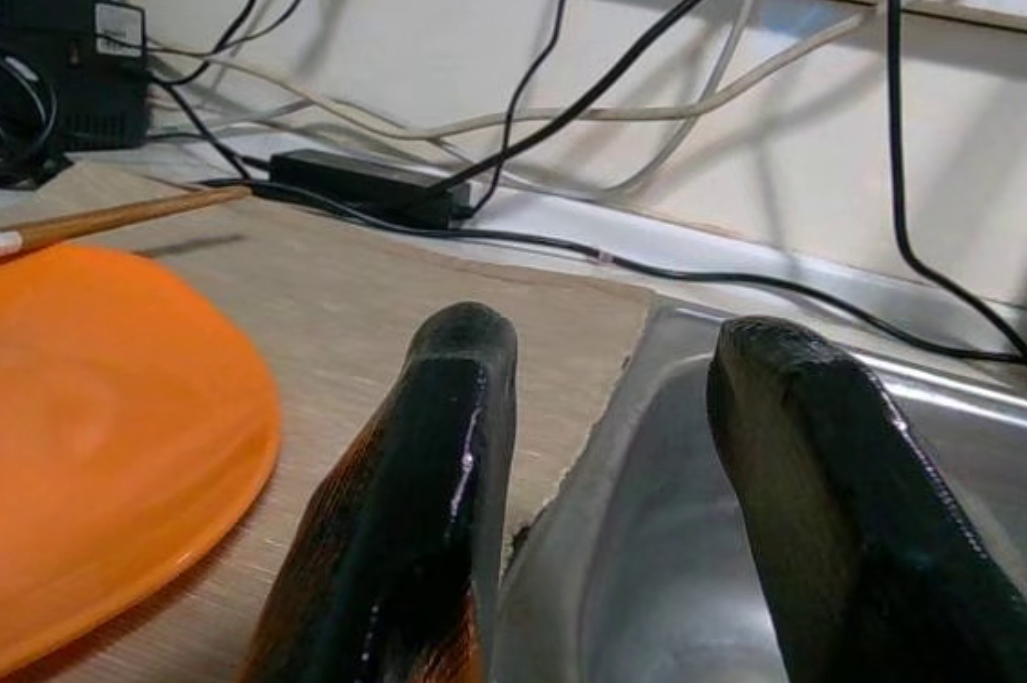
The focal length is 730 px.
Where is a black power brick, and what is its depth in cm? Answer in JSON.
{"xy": [390, 192], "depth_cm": 50.5}
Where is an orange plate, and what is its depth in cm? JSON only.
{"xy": [127, 406], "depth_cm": 20.5}
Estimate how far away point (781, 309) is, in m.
0.490
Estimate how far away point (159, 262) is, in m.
0.341
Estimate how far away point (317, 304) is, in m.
0.332
